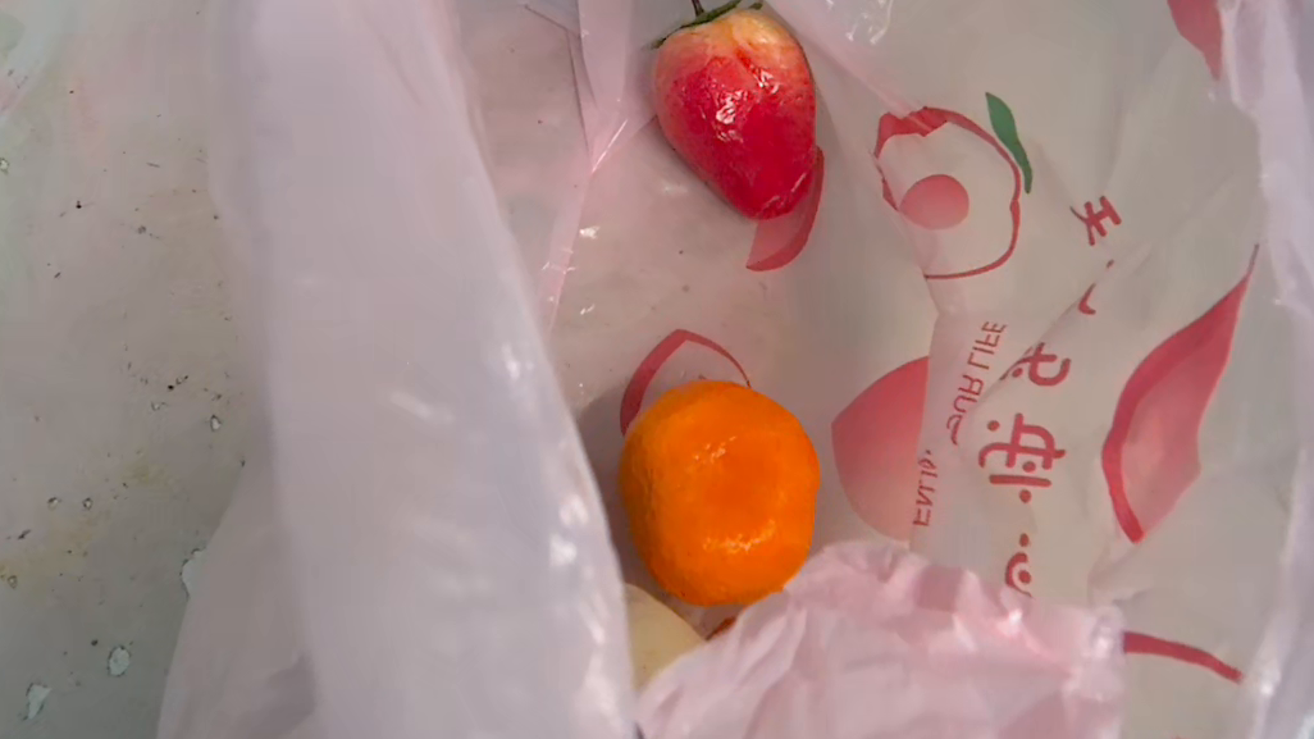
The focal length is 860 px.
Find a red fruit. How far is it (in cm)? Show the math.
Pixel: (735, 87)
Endpoints: (655, 65), (816, 141)
Size in pixels = sqrt((816 - 655)^2 + (141 - 65)^2) = 178 px
Actual size: about 6.4 cm
Depth = focal length * actual size / size in pixels = 860 * 6.4 / 178 = 30.9 cm
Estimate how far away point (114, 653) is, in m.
0.26
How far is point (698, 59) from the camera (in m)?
0.31
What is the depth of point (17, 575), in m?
0.27
